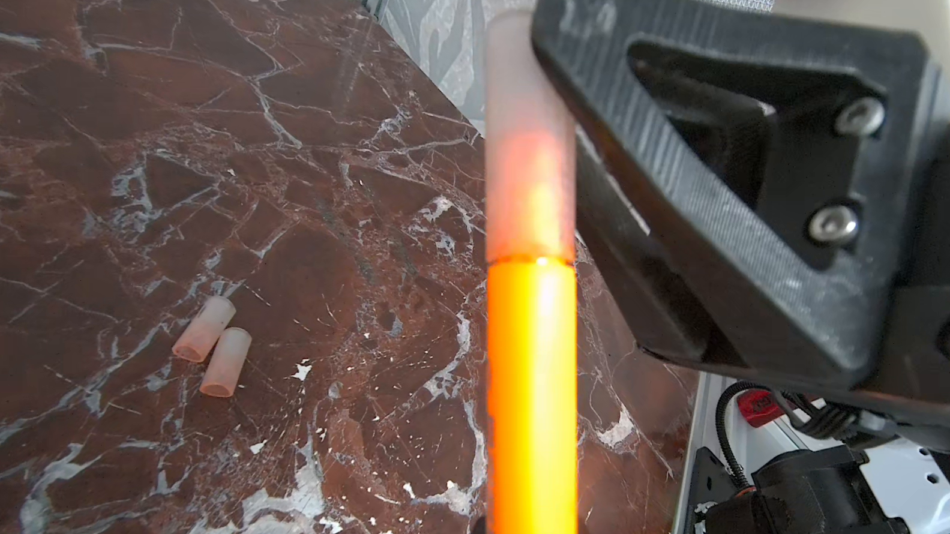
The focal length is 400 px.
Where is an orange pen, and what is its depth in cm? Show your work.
Pixel: (530, 137)
Endpoints: (488, 342), (576, 341)
Span in the image = √((576 - 488)² + (342 - 341)²) = 88 px
Real span ≈ 1.4 cm
Distance from the camera = focal length · real span / span in the image = 400 · 1.4 / 88 = 6.4 cm
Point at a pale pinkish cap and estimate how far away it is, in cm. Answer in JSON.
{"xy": [197, 339], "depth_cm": 22.8}
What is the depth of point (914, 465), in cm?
28.5
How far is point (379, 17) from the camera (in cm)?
64.5
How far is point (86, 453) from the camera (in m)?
0.19
